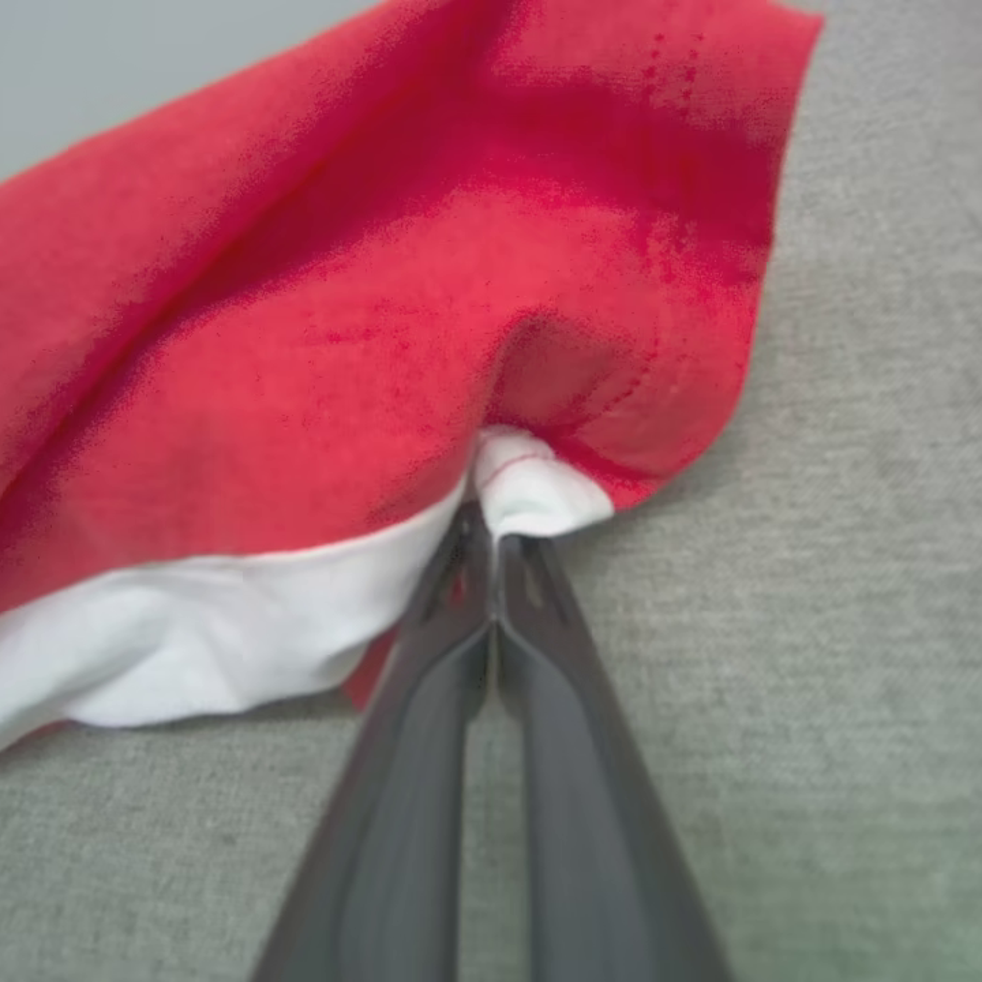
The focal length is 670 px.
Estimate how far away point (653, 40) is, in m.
0.086
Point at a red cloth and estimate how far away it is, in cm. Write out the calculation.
Location: (416, 240)
Opposite edges: (107, 133), (263, 551)
Size in pixels = sqrt((263 - 107)^2 + (551 - 133)^2) = 446 px
True size: about 6.3 cm
Distance from the camera = focal length * true size / size in pixels = 670 * 6.3 / 446 = 9.5 cm
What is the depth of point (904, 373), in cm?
11.2
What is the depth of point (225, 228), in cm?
9.6
